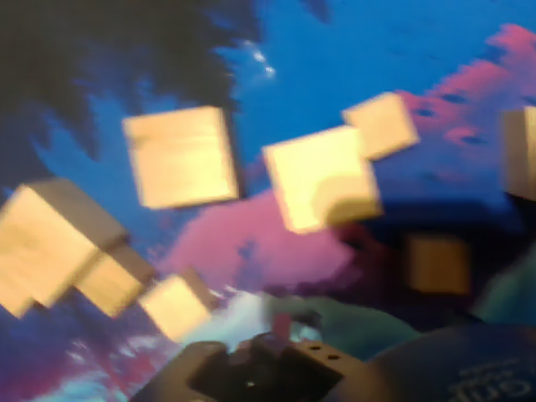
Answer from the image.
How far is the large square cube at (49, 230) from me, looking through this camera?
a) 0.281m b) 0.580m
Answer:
a
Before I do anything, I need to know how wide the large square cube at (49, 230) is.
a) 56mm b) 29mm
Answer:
a
